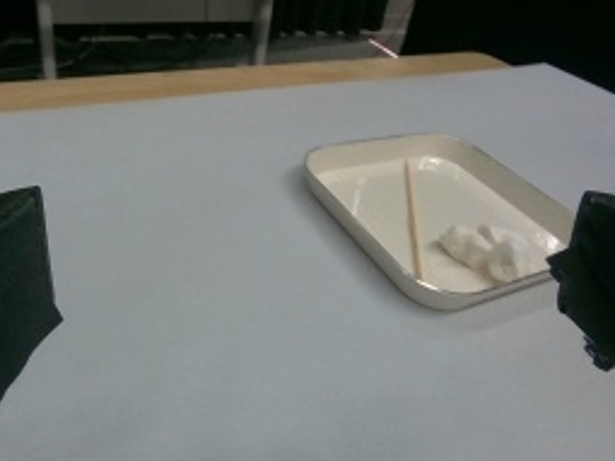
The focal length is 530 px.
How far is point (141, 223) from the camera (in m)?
0.304
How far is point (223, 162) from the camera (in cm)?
37.0
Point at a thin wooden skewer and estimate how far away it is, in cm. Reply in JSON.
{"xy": [411, 187], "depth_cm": 36.9}
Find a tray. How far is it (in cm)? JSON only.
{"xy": [471, 194], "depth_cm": 37.5}
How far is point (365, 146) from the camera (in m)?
0.382
